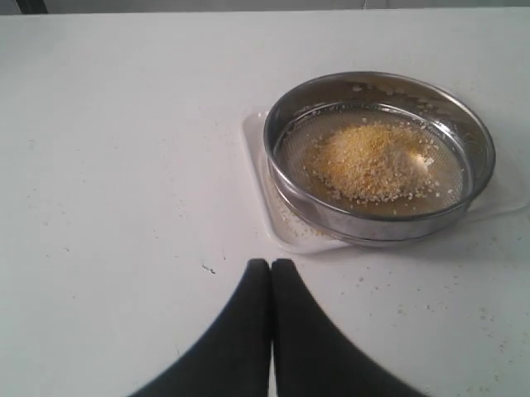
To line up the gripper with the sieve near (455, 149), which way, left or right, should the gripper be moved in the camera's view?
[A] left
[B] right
B
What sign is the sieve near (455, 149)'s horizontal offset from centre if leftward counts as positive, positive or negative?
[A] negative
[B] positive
A
